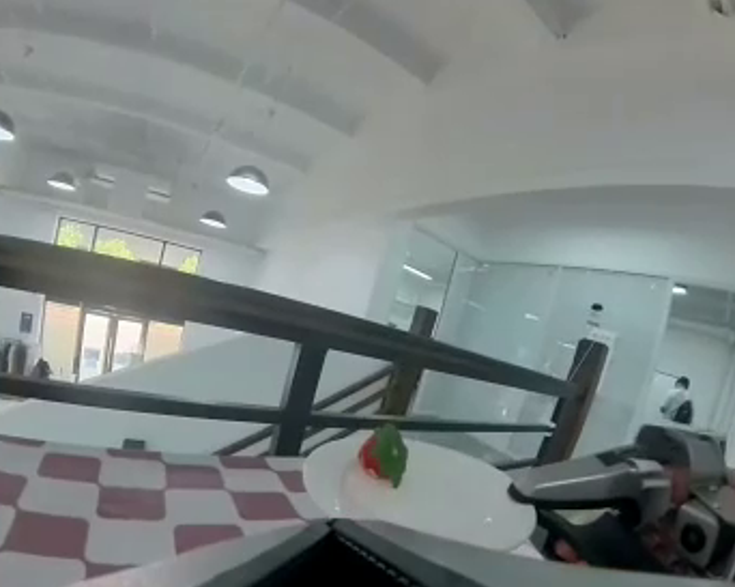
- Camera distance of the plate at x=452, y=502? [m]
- 0.19 metres from the camera.
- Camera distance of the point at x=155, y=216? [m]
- Maybe 5.33 metres.
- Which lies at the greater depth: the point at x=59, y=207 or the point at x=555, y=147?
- the point at x=59, y=207
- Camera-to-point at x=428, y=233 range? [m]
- About 4.74 metres from the camera.
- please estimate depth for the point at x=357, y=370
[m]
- The depth is 2.67 metres.
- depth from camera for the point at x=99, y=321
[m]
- Roughly 4.95 metres from the viewpoint.
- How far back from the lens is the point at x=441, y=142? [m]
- Maybe 3.30 metres.
